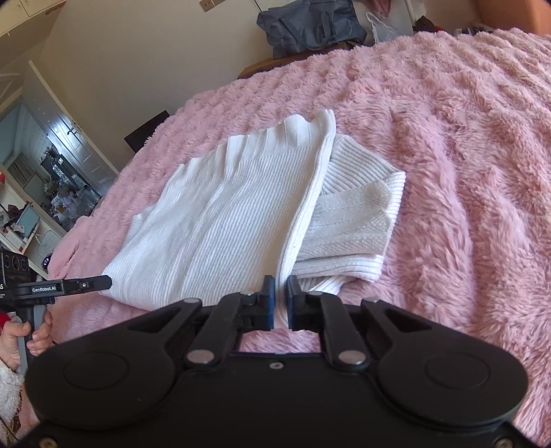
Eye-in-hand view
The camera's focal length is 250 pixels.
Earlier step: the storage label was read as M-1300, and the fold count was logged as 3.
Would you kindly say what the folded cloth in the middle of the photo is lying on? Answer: The folded cloth is lying on a fluffy, textured blanket.
Distance of the surface at x=173, y=26 from the lens? Tell me briefly. Answer: 131 cm.
Compute the depth of the surface at x=283, y=164 in camera coordinates. Answer in a sentence. Answer: Its depth is about 31 cm.
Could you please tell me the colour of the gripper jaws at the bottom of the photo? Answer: Mostly black
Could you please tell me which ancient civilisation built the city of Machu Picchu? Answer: Machu Picchu was built by the Inca civilisation.
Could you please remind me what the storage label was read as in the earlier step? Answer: The storage label was read as M-1300.
Assess if the pink blanket at x=464, y=172 is at a larger distance from the camera than the surface at x=166, y=202. (Y/N) Answer: N
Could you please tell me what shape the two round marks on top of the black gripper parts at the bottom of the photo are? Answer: They are circular, like flat discs.
